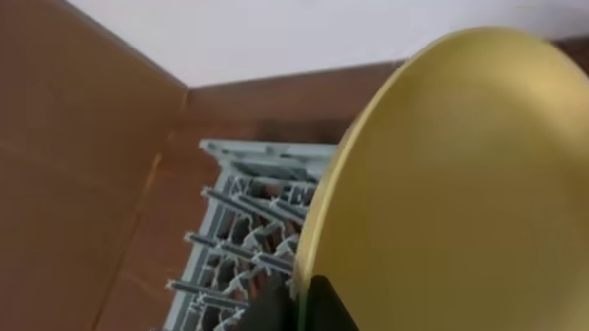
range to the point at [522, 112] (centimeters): 15.7
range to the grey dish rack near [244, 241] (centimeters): 51.3
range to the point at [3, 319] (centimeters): 56.2
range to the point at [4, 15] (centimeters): 54.2
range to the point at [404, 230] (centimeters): 12.6
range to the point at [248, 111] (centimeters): 63.8
